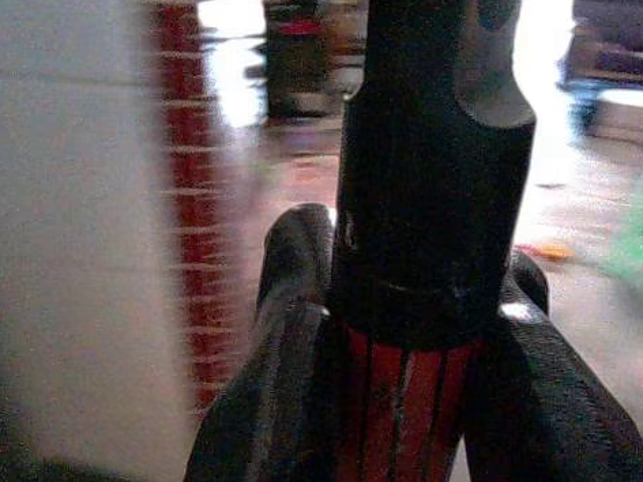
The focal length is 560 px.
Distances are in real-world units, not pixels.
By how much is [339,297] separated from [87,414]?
35.25 inches

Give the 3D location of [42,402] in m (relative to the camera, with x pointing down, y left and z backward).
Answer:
(0.243, 0.417, -0.856)

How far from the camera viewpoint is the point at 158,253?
0.677 meters

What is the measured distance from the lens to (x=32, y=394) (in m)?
0.851

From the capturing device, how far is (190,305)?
0.705m

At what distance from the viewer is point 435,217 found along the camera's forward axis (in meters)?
0.062

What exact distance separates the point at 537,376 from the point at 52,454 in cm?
101.4

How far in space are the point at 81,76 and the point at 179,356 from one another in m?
0.368

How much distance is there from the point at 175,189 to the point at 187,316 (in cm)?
17.3

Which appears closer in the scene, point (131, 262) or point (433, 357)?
point (433, 357)

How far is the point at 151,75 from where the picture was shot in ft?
1.870

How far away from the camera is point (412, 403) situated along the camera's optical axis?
0.241 feet

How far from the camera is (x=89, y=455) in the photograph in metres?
0.902

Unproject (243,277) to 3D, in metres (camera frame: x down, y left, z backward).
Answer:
(0.047, 0.099, -0.722)

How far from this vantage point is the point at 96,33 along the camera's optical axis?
560 mm

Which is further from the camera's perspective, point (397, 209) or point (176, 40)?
point (176, 40)

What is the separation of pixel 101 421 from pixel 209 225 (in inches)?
16.30

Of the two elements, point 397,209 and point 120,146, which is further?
point 120,146

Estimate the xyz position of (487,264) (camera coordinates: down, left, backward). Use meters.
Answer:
(0.003, -0.020, -0.066)

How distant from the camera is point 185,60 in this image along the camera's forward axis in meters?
0.562
